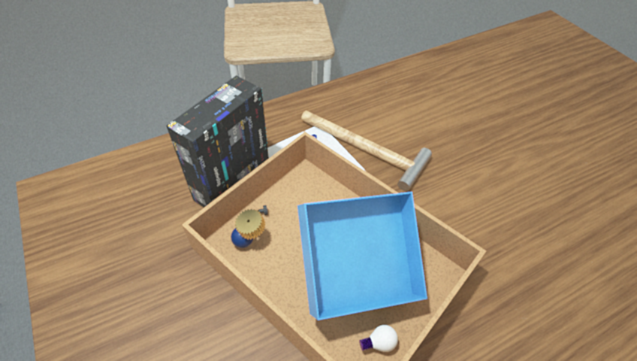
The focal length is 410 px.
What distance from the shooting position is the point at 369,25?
2.612 m

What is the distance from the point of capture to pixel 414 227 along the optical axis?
0.643m

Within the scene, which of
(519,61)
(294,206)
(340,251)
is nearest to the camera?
(340,251)

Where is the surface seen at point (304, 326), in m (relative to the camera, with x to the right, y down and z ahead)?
(-0.022, 0.232, 0.653)

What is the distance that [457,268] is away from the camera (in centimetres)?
72.5

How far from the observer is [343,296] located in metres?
0.636

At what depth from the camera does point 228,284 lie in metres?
0.700

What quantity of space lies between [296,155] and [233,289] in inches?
11.51

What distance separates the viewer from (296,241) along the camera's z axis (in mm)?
750

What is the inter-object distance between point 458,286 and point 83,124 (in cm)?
197.4

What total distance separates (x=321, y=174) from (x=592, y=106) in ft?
2.336

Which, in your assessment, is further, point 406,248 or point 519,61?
point 519,61

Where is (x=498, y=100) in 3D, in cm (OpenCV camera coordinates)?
(44.6, -19.8, 102.0)

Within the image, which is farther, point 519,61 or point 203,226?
point 519,61

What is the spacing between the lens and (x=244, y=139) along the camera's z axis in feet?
2.429

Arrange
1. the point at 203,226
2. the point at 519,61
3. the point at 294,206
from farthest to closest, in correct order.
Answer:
1. the point at 519,61
2. the point at 294,206
3. the point at 203,226

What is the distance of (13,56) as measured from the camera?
7.581ft

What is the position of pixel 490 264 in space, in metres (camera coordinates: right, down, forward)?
(0.308, 0.150, 0.737)

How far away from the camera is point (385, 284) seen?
0.658 metres

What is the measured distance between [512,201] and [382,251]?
1.106 feet

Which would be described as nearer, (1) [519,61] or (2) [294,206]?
(2) [294,206]

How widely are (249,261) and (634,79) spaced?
110.4 centimetres

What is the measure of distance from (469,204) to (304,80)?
1591 millimetres
